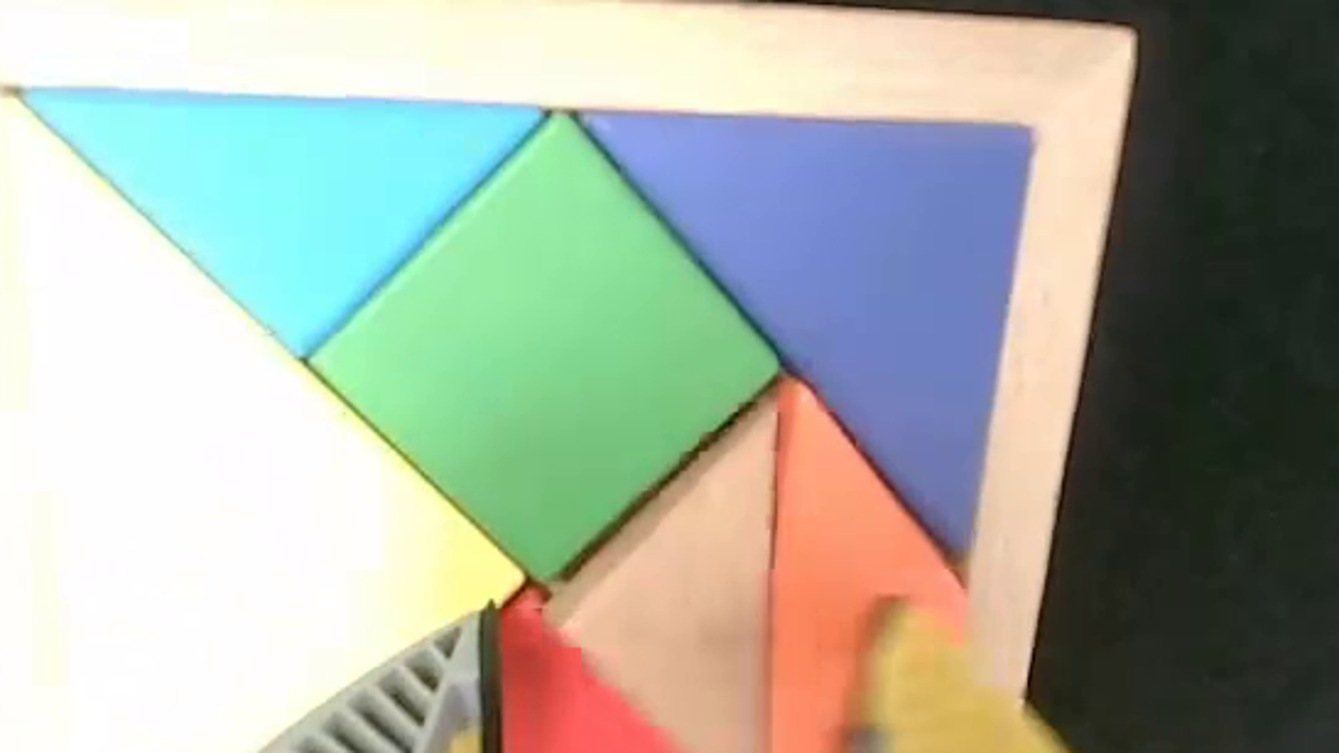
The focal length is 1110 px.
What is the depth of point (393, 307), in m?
0.12
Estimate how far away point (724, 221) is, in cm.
11.8
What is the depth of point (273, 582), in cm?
12.5
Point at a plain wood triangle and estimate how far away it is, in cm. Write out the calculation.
Location: (665, 611)
Edges: (555, 596), (766, 603)
Span in the image = sqrt((766 - 555)**2 + (603 - 596)**2) = 211 px
True span ~ 2.4 cm
Distance = focal length * true span / span in the image = 1110 * 2.4 / 211 = 12.6 cm
